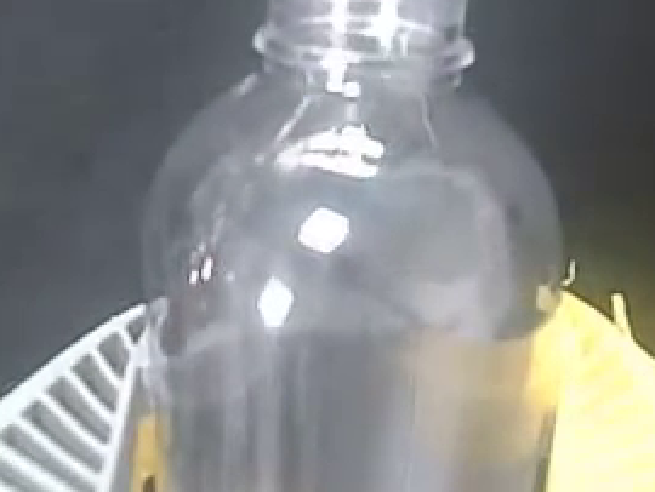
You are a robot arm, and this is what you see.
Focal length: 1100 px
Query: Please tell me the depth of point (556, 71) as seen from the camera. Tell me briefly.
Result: 19.7cm.
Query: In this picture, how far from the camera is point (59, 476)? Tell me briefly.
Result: I'd estimate 10.3cm.
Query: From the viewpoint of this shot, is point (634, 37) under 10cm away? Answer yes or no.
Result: No
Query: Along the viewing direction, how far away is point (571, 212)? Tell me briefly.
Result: 20.2cm, roughly.
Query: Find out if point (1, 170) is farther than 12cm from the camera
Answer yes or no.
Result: Yes
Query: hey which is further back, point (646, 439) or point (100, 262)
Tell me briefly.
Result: Point (100, 262), by depth.
